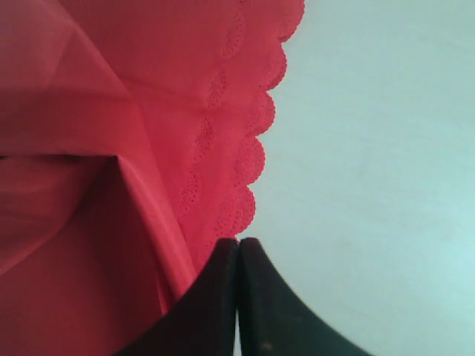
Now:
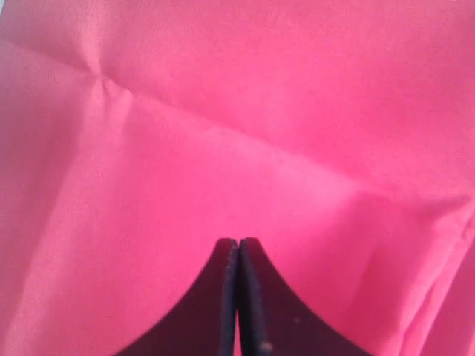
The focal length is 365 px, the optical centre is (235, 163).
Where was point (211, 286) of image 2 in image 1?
on the gripper
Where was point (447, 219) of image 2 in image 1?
[196, 127]
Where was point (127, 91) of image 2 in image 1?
out of view
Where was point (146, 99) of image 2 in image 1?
out of view
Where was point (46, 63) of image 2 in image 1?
out of view
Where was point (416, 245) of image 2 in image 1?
[180, 148]
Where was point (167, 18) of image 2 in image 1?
out of view
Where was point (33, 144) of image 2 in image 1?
out of view
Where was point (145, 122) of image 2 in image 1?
out of view
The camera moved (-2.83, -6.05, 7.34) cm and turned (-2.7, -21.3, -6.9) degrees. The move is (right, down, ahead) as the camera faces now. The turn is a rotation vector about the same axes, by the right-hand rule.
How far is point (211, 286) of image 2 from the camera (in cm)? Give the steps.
Match in image 1: it moves with the camera, so can't triangulate
Depth: about 8.6 cm
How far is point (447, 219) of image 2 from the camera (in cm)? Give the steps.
Match in image 1: (196, 127)
Lens distortion: small
With the camera's turn undone = (196, 127) rotated by (2.7, 21.3, 6.9) degrees = (340, 112)
Shift in x = 340 - 447 = -107 px
Pixels from centre = 340 - 235 = 105 px
Depth = (focal length * move right - pixels from centre * move ahead) / shift = (365 * (-2.83) - 105 * 7.34) / (-107) = (-1032.95 - 770.7) / (-107) = -1803.65 / (-107) = 16.9 cm
